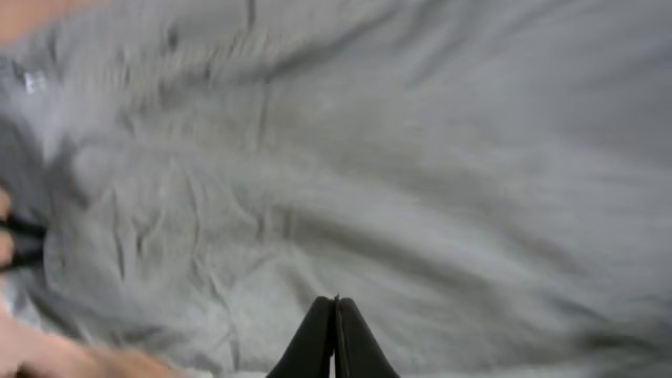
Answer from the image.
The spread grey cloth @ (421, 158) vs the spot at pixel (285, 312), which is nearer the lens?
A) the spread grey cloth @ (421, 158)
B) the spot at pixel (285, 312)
A) the spread grey cloth @ (421, 158)
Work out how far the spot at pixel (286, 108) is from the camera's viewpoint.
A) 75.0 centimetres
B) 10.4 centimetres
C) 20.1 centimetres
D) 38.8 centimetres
C) 20.1 centimetres
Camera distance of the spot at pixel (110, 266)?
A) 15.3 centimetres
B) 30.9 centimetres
B) 30.9 centimetres
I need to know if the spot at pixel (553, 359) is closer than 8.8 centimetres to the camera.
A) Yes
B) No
B) No
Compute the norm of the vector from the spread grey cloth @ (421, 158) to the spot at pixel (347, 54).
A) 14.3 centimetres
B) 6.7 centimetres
B) 6.7 centimetres
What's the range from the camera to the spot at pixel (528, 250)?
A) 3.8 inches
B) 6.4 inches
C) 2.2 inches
B) 6.4 inches
